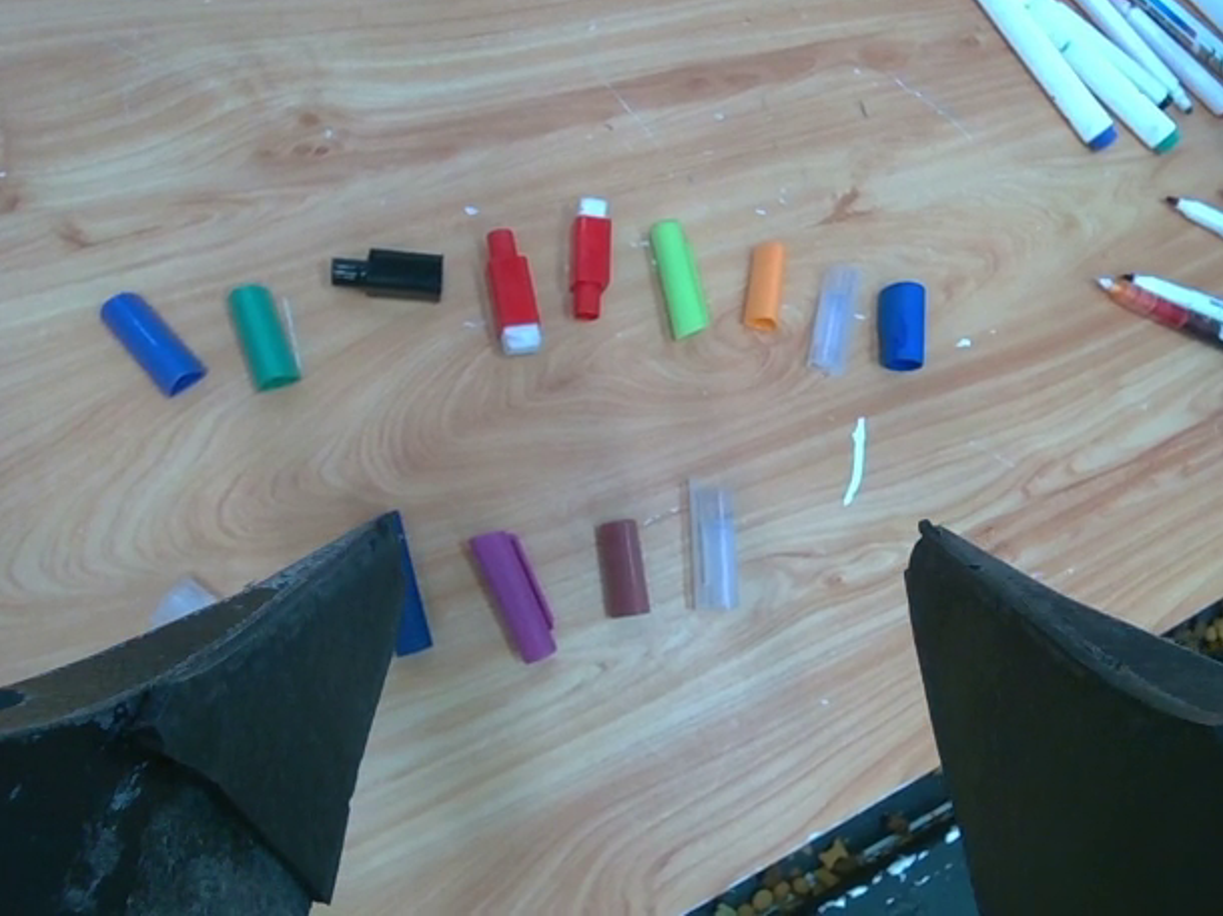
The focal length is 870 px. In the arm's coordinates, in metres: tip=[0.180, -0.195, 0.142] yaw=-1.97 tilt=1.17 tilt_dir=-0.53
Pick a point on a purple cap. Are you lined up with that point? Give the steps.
Purple cap: pixel (512, 596)
Where the gripper would land if it went straight down: (537, 598)
Offset right in the image ≈ -0.008 m
Offset up in the image ≈ 0.001 m
Image right, in the arm's axes = (cos(yaw), sin(yaw)) = (cos(-1.97), sin(-1.97)) = (-0.389, -0.921)
Image up, in the arm's axes = (-sin(yaw), cos(yaw)) = (0.921, -0.389)
Move = offset right × image right + offset up × image up = -0.008 × (-0.389, -0.921) + 0.001 × (0.921, -0.389) = (0.004, 0.007) m
Goal = tip + move = (0.180, -0.195) + (0.004, 0.007) = (0.184, -0.188) m
Length of the move = √(0.004² + 0.007²) = 0.008 m
Lined up (within 0.02 m)? 0.008 < 0.02, so yes
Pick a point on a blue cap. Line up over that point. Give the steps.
Blue cap: pixel (151, 341)
Where the gripper would land if it went straight down: (537, 598)
Offset right in the image ≈ -0.114 m
Offset up in the image ≈ 0.068 m
Image right, in the arm's axes = (cos(yaw), sin(yaw)) = (cos(-1.97), sin(-1.97)) = (-0.389, -0.921)
Image up, in the arm's axes = (-sin(yaw), cos(yaw)) = (0.921, -0.389)
Move = offset right × image right + offset up × image up = -0.114 × (-0.389, -0.921) + 0.068 × (0.921, -0.389) = (0.107, 0.079) m
Goal = tip + move = (0.180, -0.195) + (0.107, 0.079) = (0.287, -0.116) m
Length of the move = √(0.107² + 0.079²) = 0.133 m
Already lined up (within 0.02 m)? 0.133 ≥ 0.02, so no
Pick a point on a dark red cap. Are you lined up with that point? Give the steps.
Dark red cap: pixel (624, 566)
Where the gripper would land if it went straight down: (537, 598)
Offset right in the image ≈ 0.028 m
Offset up in the image ≈ 0.012 m
Image right, in the arm's axes = (cos(yaw), sin(yaw)) = (cos(-1.97), sin(-1.97)) = (-0.389, -0.921)
Image up, in the arm's axes = (-sin(yaw), cos(yaw)) = (0.921, -0.389)
Move = offset right × image right + offset up × image up = 0.028 × (-0.389, -0.921) + 0.012 × (0.921, -0.389) = (0.000, -0.030) m
Goal = tip + move = (0.180, -0.195) + (0.000, -0.030) = (0.180, -0.225) m
Length of the move = √(0.000² + (-0.030)²) = 0.030 m
Lined up (within 0.02 m)? 0.030 ≥ 0.02, so no
